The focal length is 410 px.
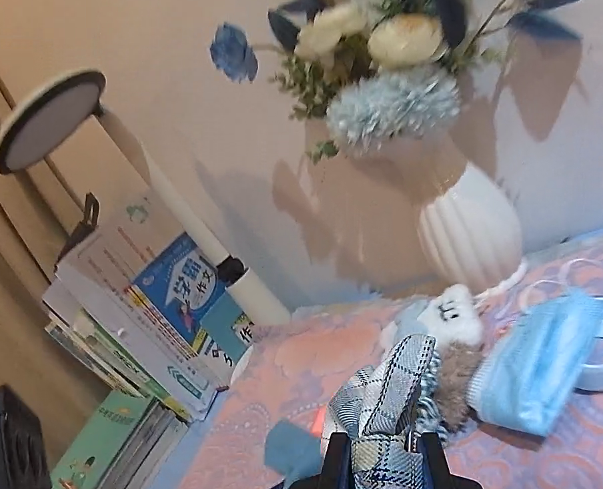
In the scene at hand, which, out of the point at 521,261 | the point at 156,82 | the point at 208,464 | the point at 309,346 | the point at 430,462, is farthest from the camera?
the point at 156,82

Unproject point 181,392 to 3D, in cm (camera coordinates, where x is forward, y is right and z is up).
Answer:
(54.4, -17.7, -20.1)

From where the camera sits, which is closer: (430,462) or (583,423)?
(430,462)

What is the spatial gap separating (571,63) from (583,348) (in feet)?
0.809

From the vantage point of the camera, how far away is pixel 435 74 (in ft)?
0.885

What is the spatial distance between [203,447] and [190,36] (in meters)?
0.479

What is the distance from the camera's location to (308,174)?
0.482 metres

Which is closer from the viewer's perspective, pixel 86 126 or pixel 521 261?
pixel 521 261

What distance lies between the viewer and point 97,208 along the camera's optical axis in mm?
658

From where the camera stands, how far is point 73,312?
1.649 ft

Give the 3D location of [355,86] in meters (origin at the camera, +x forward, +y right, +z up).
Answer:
(0.304, 0.037, 0.126)

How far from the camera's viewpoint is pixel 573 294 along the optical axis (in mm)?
206

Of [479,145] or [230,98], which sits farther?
[230,98]

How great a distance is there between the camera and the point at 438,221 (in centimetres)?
32.6

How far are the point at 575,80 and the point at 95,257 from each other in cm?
58.7

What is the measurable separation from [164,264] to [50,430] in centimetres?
41.3

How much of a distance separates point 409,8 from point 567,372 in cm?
27.3

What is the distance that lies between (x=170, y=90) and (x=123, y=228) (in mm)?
206

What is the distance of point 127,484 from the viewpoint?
1.526 feet

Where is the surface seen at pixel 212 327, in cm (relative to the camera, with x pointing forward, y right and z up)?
(58.5, -13.2, -11.6)

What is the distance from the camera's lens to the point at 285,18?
0.337 metres

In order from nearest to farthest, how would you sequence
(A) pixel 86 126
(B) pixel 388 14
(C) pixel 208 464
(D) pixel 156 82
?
1. (B) pixel 388 14
2. (C) pixel 208 464
3. (D) pixel 156 82
4. (A) pixel 86 126

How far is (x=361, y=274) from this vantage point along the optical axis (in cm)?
52.6
